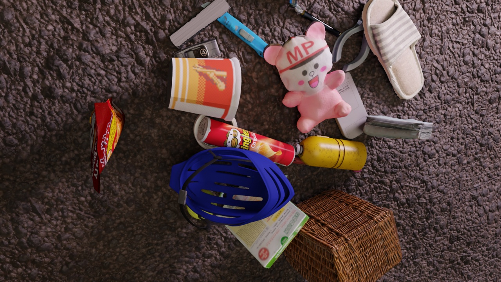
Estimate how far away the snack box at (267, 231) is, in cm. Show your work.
Edges: (246, 248), (293, 203)
Actual span across the line of sight ≈ 13.7 cm
Apparent span = √((293 − 246)² + (248 − 203)²) = 65 px
Focal length ≈ 360 px
Depth = focal length × actual span / apparent span = 360 × 13.7 / 65 = 75.9 cm
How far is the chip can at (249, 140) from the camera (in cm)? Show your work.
Edges: (193, 127), (293, 161)
Actual span across the line of sight ≈ 22.5 cm
Apparent span = √((293 − 193)² + (161 − 127)²) = 106 px
Depth = focal length × actual span / apparent span = 360 × 22.5 / 106 = 76.4 cm
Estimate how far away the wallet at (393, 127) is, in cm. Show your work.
Edges: (364, 124), (432, 131)
Actual span across the line of sight ≈ 15.5 cm
Apparent span = √((432 − 364)² + (131 − 124)²) = 68 px
Depth = focal length × actual span / apparent span = 360 × 15.5 / 68 = 82.1 cm
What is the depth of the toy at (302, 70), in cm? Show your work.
Edges: (308, 27), (347, 115)
Actual span across the line of sight ≈ 20.5 cm
Apparent span = √((347 − 308)² + (115 − 27)²) = 96 px
Depth = focal length × actual span / apparent span = 360 × 20.5 / 96 = 76.9 cm
